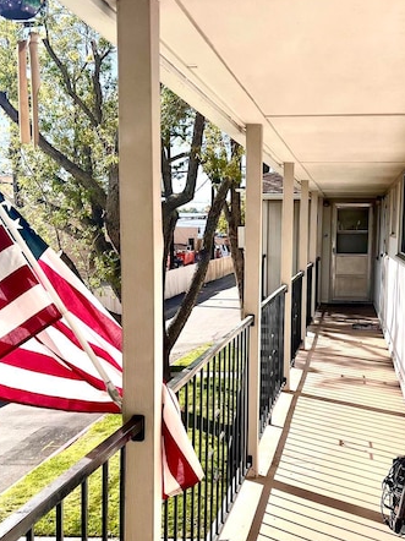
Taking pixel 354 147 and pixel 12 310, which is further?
pixel 354 147

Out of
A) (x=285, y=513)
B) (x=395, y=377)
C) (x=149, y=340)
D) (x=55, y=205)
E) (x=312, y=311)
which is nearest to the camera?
(x=149, y=340)

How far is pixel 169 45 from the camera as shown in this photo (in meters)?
2.61

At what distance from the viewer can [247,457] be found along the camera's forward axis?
4.07 m

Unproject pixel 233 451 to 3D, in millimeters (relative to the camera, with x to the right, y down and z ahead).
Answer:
(173, 1026, 3694)

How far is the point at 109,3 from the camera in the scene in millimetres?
2051

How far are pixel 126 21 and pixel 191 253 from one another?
31142 mm

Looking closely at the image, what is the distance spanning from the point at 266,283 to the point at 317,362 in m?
6.56

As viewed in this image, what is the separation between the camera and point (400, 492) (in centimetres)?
324

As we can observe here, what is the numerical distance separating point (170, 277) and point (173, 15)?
22718mm

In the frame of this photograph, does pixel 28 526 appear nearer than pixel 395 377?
Yes

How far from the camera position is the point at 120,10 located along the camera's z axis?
2.03 m

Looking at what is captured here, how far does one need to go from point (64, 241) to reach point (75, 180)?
0.97 metres

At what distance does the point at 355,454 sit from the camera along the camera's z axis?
14.4 ft

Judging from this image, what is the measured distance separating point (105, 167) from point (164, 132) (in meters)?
1.37

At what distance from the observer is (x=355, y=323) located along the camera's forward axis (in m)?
10.8

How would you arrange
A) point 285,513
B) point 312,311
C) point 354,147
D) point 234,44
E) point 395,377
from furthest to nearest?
point 312,311
point 395,377
point 354,147
point 285,513
point 234,44

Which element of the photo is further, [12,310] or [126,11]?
[126,11]

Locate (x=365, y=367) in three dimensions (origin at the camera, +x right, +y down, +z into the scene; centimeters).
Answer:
(183, 109, 726)

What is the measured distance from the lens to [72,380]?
1.99 meters

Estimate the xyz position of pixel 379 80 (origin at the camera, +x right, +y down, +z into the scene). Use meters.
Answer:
(0.83, -0.88, 3.10)

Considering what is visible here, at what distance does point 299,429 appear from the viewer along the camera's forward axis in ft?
16.4

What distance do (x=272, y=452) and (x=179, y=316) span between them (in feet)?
12.3
